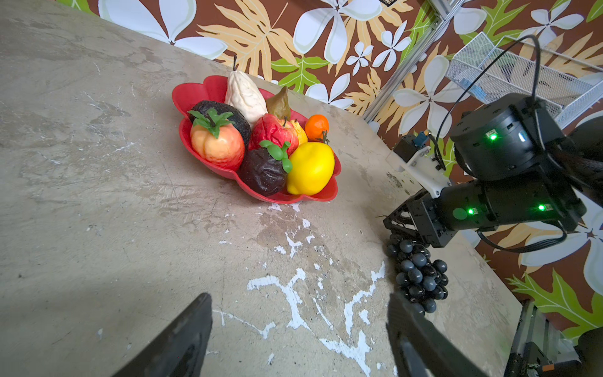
### Which has the larger depth value, point (522,142) or point (430,96)?
A: point (522,142)
B: point (430,96)
B

### Find the depth of point (473,278).
A: 0.47 meters
B: 0.10 meters
C: 1.03 meters
D: 0.21 meters
A

### Looking at this photo, what's the depth of point (278,314)?
A: 0.45 meters
B: 0.21 meters
B

